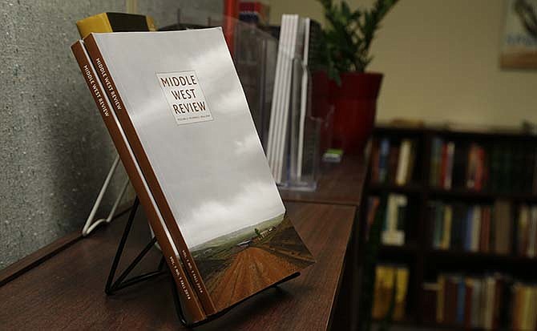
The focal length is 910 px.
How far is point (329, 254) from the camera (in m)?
0.827
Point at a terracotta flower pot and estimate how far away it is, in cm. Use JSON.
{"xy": [354, 110], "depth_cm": 158.0}
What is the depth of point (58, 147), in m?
0.859
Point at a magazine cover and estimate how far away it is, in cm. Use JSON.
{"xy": [200, 158], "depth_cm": 69.7}
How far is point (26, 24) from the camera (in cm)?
79.5
